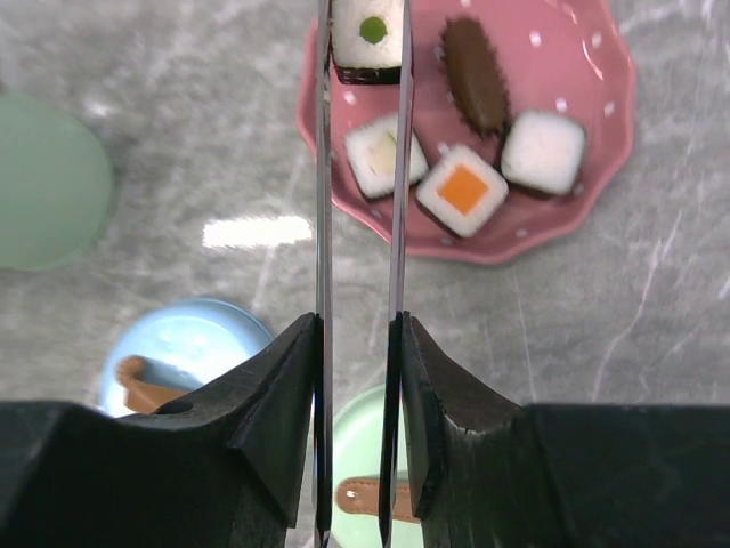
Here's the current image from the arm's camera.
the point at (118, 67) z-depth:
29.1 cm.
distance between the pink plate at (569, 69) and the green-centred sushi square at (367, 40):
18.4 cm.
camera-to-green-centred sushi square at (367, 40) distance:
14.3 cm.
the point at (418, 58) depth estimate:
27.5 cm.
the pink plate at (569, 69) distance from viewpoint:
27.1 cm.
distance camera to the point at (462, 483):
5.3 cm.
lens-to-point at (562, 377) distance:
27.4 cm.
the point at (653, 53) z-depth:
28.0 cm.
